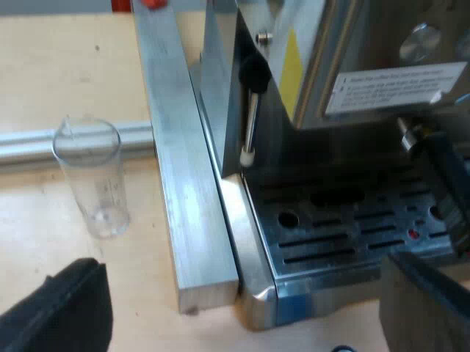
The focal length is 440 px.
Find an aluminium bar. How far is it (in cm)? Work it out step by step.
Pixel: (183, 183)
Edges: (158, 157), (207, 149)
Span in the image = sqrt((207 - 158)^2 + (157 - 149)^2) = 50 px
True span ≈ 4.9 cm
Distance = focal length * true span / span in the image = 440 * 4.9 / 50 = 43.1 cm
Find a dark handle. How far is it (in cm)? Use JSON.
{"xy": [448, 183], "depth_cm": 25.6}
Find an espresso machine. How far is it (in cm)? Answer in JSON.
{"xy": [345, 73], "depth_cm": 20.4}
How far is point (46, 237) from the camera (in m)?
0.43
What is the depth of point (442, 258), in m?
0.40
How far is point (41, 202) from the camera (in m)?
0.45
